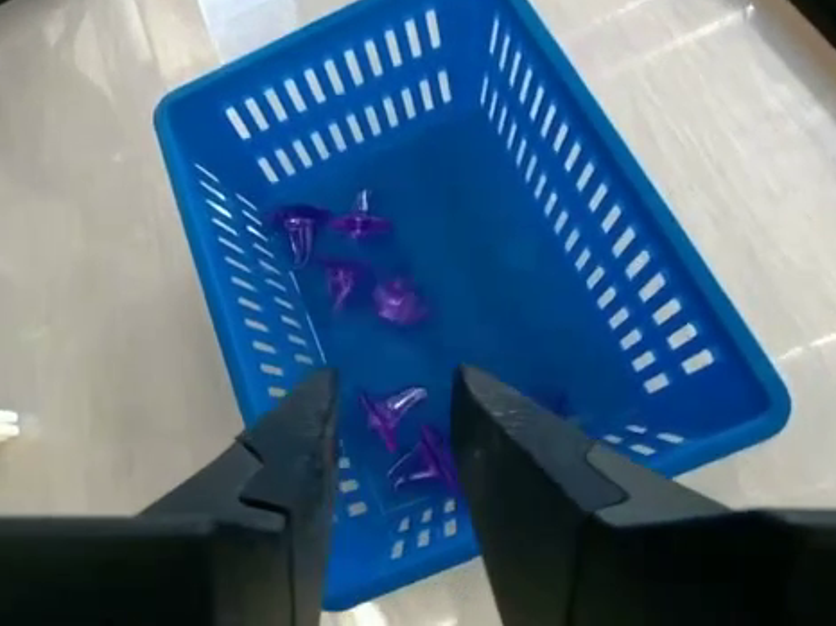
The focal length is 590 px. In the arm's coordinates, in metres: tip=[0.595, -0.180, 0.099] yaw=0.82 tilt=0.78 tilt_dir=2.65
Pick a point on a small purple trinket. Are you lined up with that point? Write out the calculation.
Small purple trinket: at (386, 409)
Spot straight below the gripper: (453, 456)
Gap right in the image ≈ -0.020 m
Gap up in the image ≈ 0.014 m
Image right, in the arm's axes = (cos(yaw), sin(yaw)) = (cos(0.82), sin(0.82)) = (0.682, 0.731)
Image up, in the arm's axes = (-sin(yaw), cos(yaw)) = (-0.731, 0.682)
Move = gap right × image right + gap up × image up = -0.020 × (0.682, 0.731) + 0.014 × (-0.731, 0.682) = (-0.024, -0.005) m
Goal = tip + move = (0.595, -0.180) + (-0.024, -0.005) = (0.571, -0.185) m
Length of the move = √((-0.024)² + (-0.005)²) = 0.025 m
Lined up (within 0.02 m)? 0.025 ≥ 0.02, so no
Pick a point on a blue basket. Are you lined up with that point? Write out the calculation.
Blue basket: at (418, 103)
Spot straight below the gripper: (453, 456)
Gap right in the image ≈ -0.001 m
Gap up in the image ≈ 0.122 m
Image right, in the arm's axes = (cos(yaw), sin(yaw)) = (cos(0.82), sin(0.82)) = (0.682, 0.731)
Image up, in the arm's axes = (-sin(yaw), cos(yaw)) = (-0.731, 0.682)
Move = gap right × image right + gap up × image up = -0.001 × (0.682, 0.731) + 0.122 × (-0.731, 0.682) = (-0.090, 0.082) m
Goal = tip + move = (0.595, -0.180) + (-0.090, 0.082) = (0.505, -0.098) m
Length of the move = √((-0.090)² + 0.082²) = 0.122 m
Lined up (within 0.02 m)? 0.122 ≥ 0.02, so no
